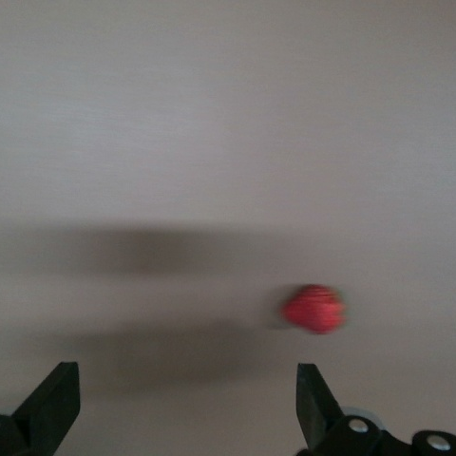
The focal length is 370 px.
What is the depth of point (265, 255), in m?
0.244
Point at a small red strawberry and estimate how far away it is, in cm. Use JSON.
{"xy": [315, 309], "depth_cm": 23.6}
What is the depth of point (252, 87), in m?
0.230
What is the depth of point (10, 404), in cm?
22.3
